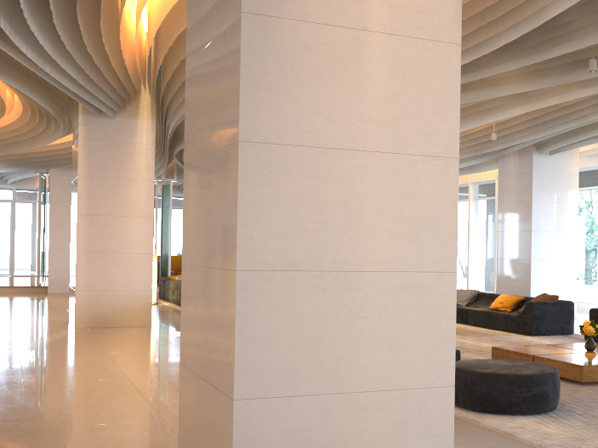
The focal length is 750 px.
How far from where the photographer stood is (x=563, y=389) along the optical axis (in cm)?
735

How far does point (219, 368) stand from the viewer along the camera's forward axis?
388cm

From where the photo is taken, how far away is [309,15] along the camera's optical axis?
3.82 meters

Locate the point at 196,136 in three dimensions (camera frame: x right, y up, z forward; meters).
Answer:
(-0.60, 0.52, 4.52)

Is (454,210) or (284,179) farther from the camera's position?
(454,210)

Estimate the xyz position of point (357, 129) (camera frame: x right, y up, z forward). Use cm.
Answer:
(30, 49, 390)

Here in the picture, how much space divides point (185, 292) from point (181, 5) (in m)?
5.09

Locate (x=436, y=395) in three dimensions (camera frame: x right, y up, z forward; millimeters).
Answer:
(746, -931, 4026)

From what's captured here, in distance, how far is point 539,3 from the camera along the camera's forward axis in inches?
267

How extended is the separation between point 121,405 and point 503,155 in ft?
41.0

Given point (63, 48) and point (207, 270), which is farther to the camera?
point (63, 48)

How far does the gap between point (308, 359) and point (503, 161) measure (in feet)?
46.2

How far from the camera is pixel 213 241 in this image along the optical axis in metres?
4.07

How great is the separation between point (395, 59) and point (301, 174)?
32.5 inches

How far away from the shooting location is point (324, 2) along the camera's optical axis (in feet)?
12.6

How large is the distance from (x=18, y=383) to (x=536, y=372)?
490 centimetres

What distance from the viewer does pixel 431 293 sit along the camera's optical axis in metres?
4.03

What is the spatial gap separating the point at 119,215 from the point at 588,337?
308 inches

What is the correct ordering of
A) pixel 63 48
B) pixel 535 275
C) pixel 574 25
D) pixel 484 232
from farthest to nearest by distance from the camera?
pixel 484 232, pixel 535 275, pixel 63 48, pixel 574 25

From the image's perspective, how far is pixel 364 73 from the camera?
12.9ft

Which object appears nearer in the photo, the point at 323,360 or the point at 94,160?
the point at 323,360

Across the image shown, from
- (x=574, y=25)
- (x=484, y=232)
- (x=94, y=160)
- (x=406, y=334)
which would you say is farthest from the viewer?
(x=484, y=232)

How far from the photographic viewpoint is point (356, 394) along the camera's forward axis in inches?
152
